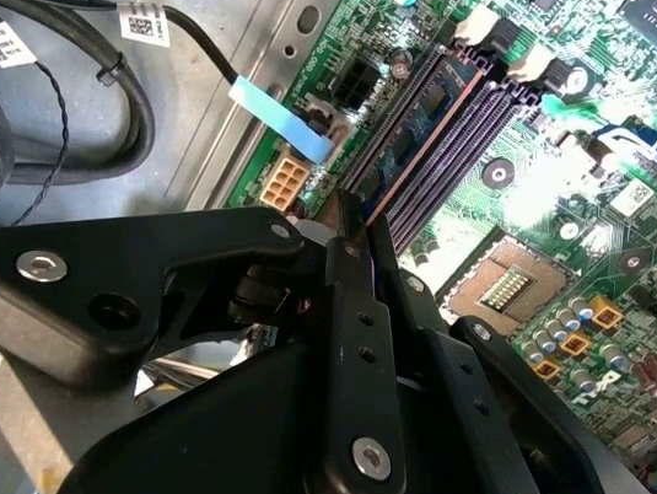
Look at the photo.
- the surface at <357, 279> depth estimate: 108 millimeters
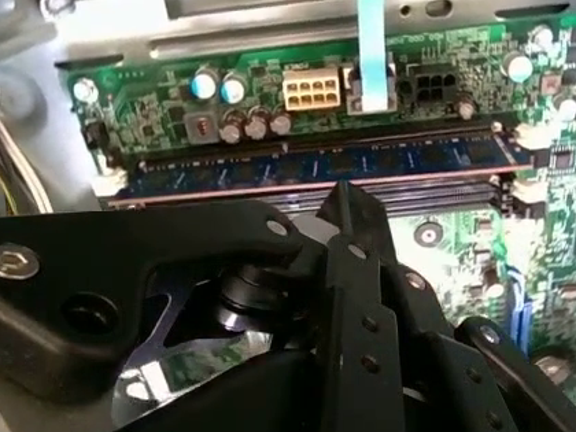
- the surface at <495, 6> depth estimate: 184 millimeters
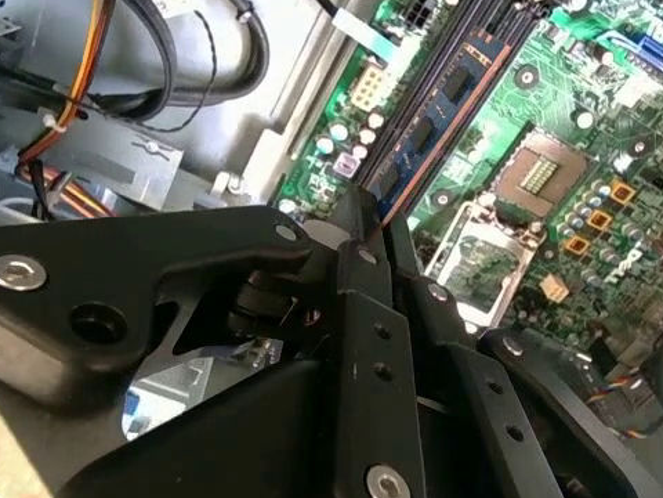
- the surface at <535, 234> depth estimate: 306 millimeters
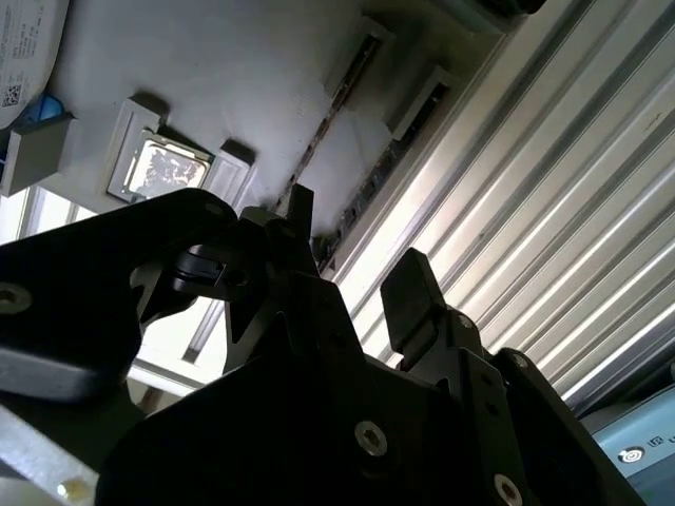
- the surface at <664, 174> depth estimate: 225 millimeters
